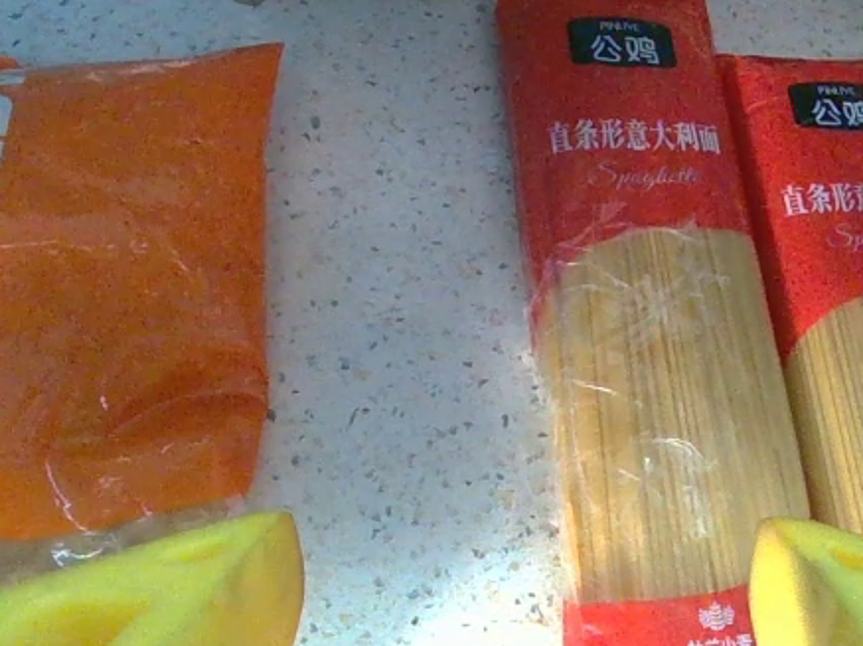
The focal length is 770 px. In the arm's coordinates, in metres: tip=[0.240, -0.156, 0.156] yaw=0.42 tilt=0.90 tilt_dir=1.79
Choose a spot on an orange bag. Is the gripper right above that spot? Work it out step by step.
Orange bag: pixel (78, 295)
Going straight down, the gripper lands at: (407, 585)
Offset right in the image ≈ -0.092 m
Offset up in the image ≈ 0.066 m
Image right, in the arm's axes = (cos(yaw), sin(yaw)) = (cos(0.42), sin(0.42)) = (0.913, 0.408)
Image up, in the arm's axes = (-sin(yaw), cos(yaw)) = (-0.408, 0.913)
Move = offset right × image right + offset up × image up = -0.092 × (0.913, 0.408) + 0.066 × (-0.408, 0.913) = (-0.111, 0.023) m
New position = tip + move = (0.240, -0.156) + (-0.111, 0.023) = (0.129, -0.133) m
Length of the move = √((-0.111)² + 0.023²) = 0.113 m
Lined up (within 0.02 m)? 0.113 ≥ 0.02, so no
